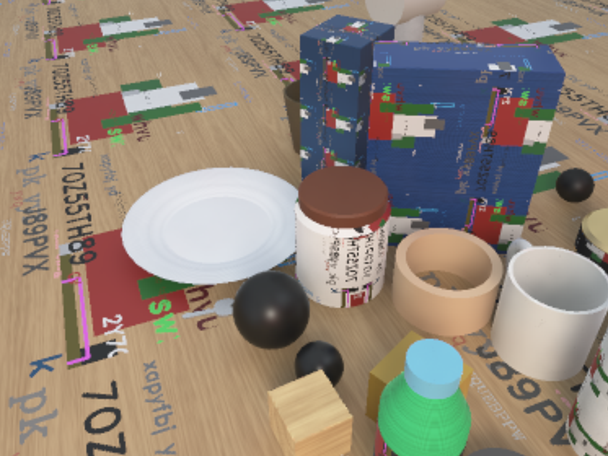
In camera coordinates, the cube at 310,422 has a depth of 0.401 meters.
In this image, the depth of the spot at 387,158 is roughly 0.545 meters.
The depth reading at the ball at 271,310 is 0.464 meters.
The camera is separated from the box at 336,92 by 0.583 meters.
